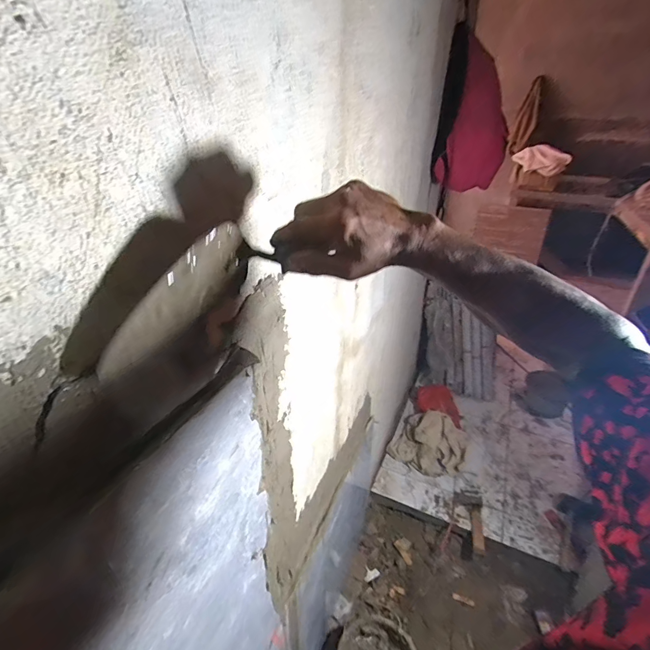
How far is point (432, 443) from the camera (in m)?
1.67
